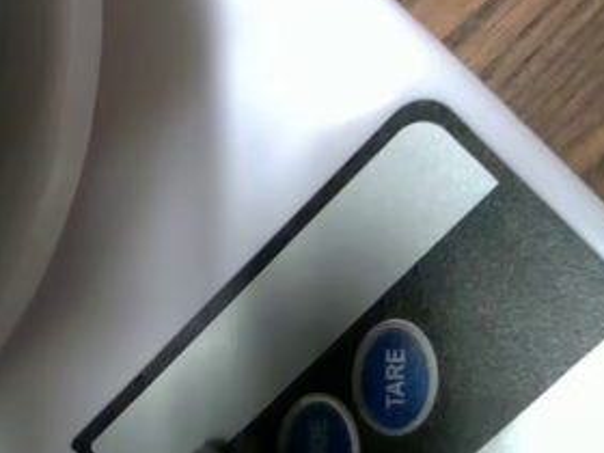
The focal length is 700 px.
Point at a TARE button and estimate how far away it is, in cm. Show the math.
Position in the image: (395, 359)
Edges: (394, 320), (394, 434)
Span in pixels = 434 - 320 = 114 px
Physical span ≈ 1.6 cm
Distance from the camera = focal length * physical span / span in pixels = 700 * 1.6 / 114 = 9.8 cm
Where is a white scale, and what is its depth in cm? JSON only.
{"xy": [275, 193], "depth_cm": 9.2}
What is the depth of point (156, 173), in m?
0.094
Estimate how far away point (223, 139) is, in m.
0.093
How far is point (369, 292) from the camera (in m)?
0.092
